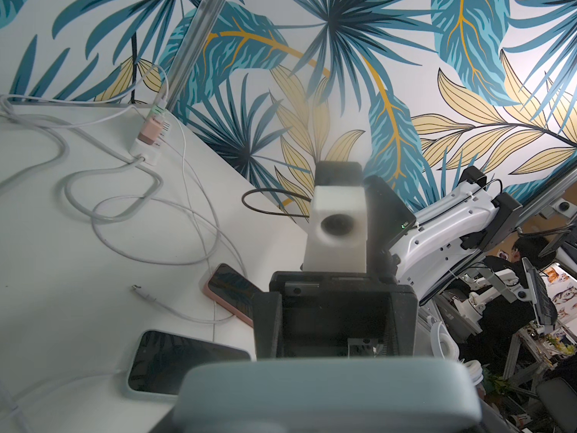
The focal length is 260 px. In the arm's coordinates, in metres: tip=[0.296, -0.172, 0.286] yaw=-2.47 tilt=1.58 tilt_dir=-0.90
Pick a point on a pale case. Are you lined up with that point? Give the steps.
Pale case: at (183, 362)
Going straight down, the gripper lands: below the image
Offset right in the image ≈ -0.014 m
Offset up in the image ≈ 0.153 m
Image right, in the arm's axes = (cos(yaw), sin(yaw)) = (cos(-2.47), sin(-2.47)) = (-0.783, -0.622)
Image up, in the arm's axes = (-sin(yaw), cos(yaw)) = (0.622, -0.783)
Move = offset right * image right + offset up * image up = -0.014 * (-0.783, -0.622) + 0.153 * (0.622, -0.783) = (0.106, -0.111) m
Goal = tip + move = (0.296, -0.172) + (0.106, -0.111) = (0.402, -0.283) m
Distance to move = sqrt(0.106^2 + (-0.111)^2) = 0.153 m
Lined up (within 0.02 m)? 0.153 >= 0.02, so no
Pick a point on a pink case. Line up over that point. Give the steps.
Pink case: at (231, 292)
Going straight down, the gripper lands: below the image
Offset right in the image ≈ 0.001 m
Offset up in the image ≈ 0.285 m
Image right, in the arm's axes = (cos(yaw), sin(yaw)) = (cos(-2.47), sin(-2.47)) = (-0.783, -0.622)
Image up, in the arm's axes = (-sin(yaw), cos(yaw)) = (0.622, -0.783)
Move = offset right * image right + offset up * image up = 0.001 * (-0.783, -0.622) + 0.285 * (0.622, -0.783) = (0.176, -0.224) m
Goal = tip + move = (0.296, -0.172) + (0.176, -0.224) = (0.472, -0.396) m
Distance to move = sqrt(0.176^2 + (-0.224)^2) = 0.285 m
Lined up to begin with (within 0.02 m)? 0.285 >= 0.02, so no
